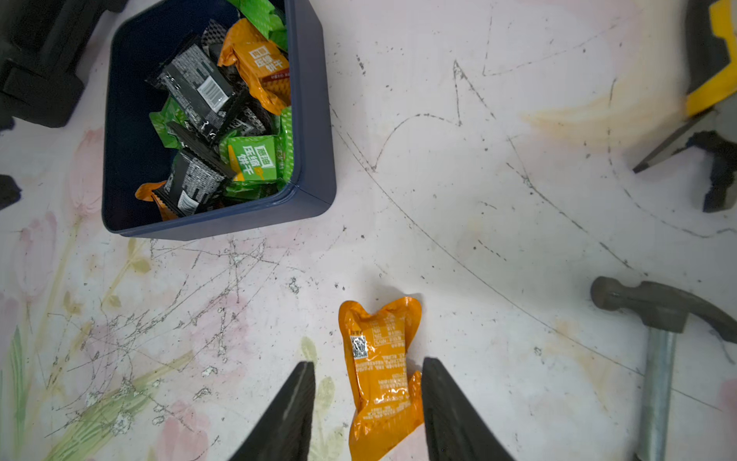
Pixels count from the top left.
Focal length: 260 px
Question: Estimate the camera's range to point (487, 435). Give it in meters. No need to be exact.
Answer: 0.07 meters.

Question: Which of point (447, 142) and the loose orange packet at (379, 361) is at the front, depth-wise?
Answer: The loose orange packet at (379, 361).

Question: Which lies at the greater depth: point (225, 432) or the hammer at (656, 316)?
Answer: Point (225, 432).

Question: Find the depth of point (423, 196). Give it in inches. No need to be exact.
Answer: 8 inches.

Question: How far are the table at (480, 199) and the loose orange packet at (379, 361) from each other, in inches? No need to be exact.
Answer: 5 inches.

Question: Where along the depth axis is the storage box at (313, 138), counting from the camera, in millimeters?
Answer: 188 millimeters.

